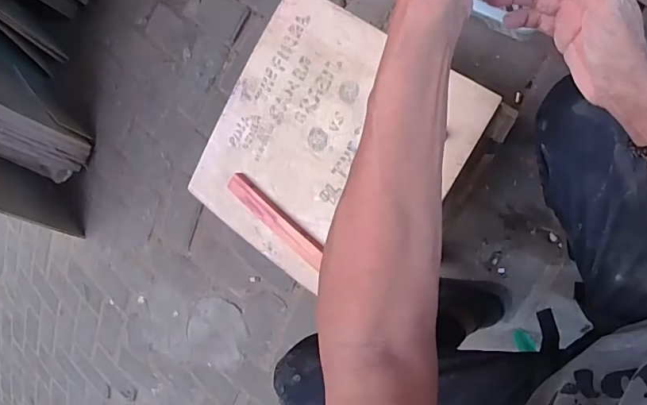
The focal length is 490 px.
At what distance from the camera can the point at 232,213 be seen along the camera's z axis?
26.68 inches

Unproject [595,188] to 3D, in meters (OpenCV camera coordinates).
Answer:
(0.241, -0.006, 0.390)

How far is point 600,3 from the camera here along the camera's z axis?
0.260 m

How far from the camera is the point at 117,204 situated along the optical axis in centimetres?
128.7

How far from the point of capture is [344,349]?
0.999ft

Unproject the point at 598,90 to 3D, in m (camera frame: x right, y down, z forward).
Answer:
(0.197, -0.077, 0.304)

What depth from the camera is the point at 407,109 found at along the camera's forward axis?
0.292m

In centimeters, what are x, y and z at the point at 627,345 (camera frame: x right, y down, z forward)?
(25.8, 14.4, 36.7)

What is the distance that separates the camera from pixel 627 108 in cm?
29.2

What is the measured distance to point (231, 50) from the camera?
3.510ft

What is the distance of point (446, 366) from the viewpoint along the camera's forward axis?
54.2 centimetres

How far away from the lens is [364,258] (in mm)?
303

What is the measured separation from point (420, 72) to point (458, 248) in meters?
0.675
